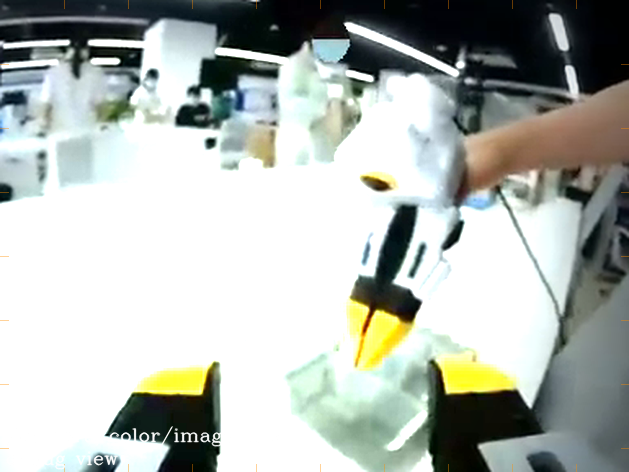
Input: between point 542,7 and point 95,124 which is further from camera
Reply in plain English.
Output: It would be point 542,7.
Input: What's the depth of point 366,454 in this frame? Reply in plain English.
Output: Depth: 0.8 feet.
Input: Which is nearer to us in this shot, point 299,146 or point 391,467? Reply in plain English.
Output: Point 391,467 is closer to the camera.
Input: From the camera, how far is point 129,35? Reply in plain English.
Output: Maybe 15.2 feet.
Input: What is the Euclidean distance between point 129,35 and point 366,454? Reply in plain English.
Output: They're about 21.4 feet apart.
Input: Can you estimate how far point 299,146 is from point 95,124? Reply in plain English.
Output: 5.0 feet or so.
